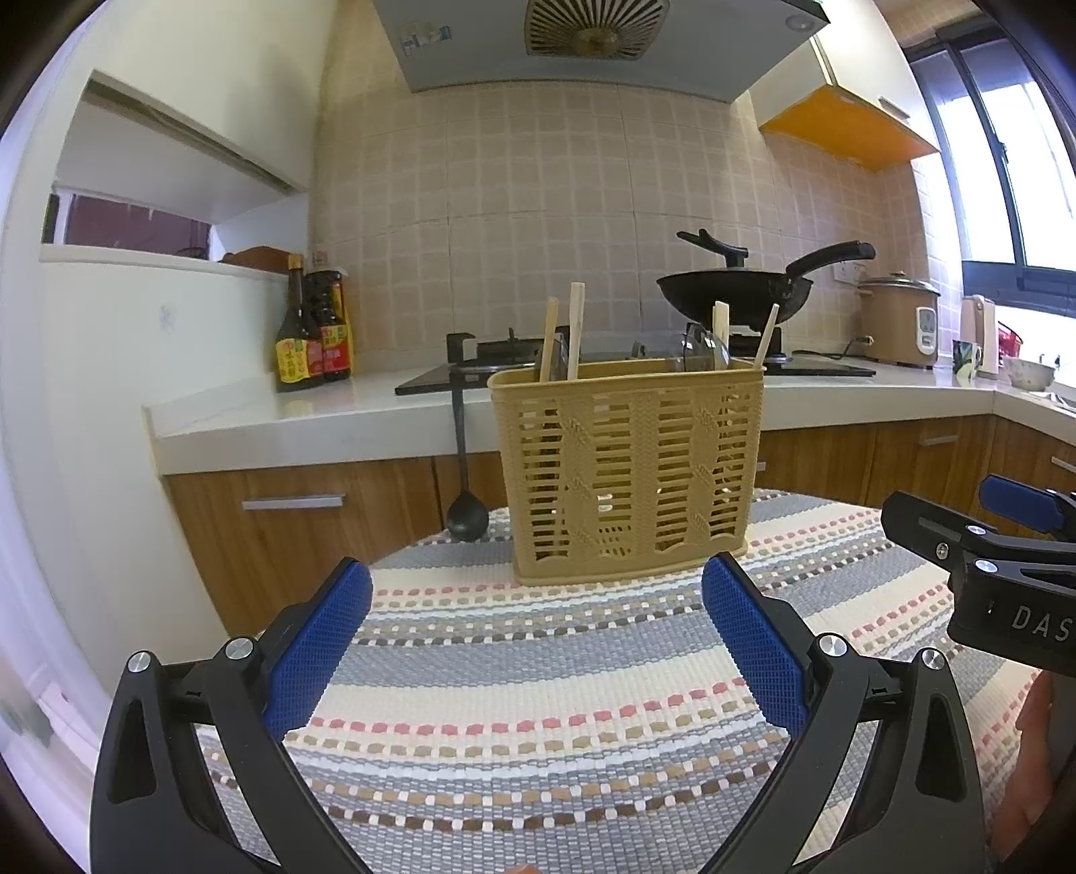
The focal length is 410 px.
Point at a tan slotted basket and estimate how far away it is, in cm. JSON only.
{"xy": [629, 465], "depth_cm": 25.7}
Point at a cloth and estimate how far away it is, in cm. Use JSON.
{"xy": [491, 727], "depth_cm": 17.0}
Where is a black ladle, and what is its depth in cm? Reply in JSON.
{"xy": [469, 517], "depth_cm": 34.7}
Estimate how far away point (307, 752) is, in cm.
14.3
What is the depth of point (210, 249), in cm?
77.4
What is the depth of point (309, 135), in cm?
70.8
